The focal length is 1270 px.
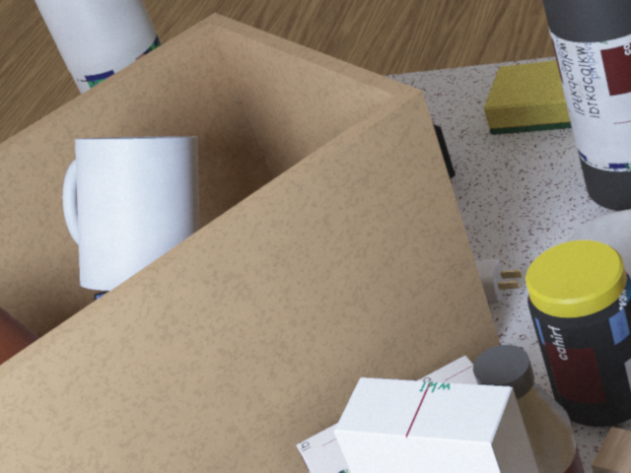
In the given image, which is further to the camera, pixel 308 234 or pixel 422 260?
pixel 422 260

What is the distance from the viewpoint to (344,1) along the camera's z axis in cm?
289.6

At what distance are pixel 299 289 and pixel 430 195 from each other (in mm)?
111

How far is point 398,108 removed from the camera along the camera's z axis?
793 millimetres

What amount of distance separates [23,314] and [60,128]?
14.9 centimetres

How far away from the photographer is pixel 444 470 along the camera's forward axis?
622 mm

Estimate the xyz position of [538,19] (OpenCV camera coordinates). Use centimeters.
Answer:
(44.9, -43.7, 254.7)

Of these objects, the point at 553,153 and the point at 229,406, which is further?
the point at 553,153

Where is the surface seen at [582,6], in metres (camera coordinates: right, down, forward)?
(0.188, -0.162, 0.894)

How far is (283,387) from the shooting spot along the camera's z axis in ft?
2.673

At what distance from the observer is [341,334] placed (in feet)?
2.719

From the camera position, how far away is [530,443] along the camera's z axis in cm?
66.5

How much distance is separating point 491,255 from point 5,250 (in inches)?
14.82

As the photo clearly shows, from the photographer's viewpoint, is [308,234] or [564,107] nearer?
[308,234]

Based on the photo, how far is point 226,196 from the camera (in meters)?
1.046

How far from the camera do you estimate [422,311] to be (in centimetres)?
86.5

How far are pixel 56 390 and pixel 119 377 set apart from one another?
0.039 meters
